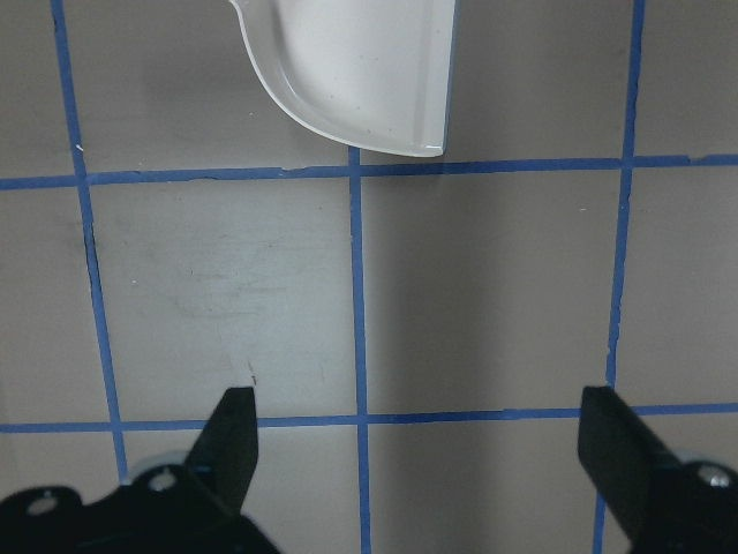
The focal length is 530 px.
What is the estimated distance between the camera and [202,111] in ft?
1.531

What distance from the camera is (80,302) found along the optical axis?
490mm

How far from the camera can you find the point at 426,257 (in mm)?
485

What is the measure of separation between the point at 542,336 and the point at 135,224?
0.385 meters

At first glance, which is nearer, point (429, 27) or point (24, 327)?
point (429, 27)

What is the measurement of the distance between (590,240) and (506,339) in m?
0.118

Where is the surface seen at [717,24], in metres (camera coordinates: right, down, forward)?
(0.299, -0.218, 0.460)

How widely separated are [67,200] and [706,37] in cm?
58.1

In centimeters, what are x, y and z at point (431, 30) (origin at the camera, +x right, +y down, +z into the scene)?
(4.8, -20.6, 44.7)

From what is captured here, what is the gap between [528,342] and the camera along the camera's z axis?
495mm

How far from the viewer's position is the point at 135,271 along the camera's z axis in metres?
0.486

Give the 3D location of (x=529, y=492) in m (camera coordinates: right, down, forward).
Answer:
(0.150, 0.209, 0.514)

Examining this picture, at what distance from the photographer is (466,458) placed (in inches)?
20.07

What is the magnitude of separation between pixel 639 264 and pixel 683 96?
0.498 ft

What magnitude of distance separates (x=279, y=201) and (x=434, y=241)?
0.144 m

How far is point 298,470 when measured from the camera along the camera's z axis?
20.23 inches

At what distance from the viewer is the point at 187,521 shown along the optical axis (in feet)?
0.288

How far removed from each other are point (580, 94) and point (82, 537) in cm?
48.7

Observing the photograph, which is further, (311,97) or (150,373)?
(150,373)

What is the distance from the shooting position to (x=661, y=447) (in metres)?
0.107
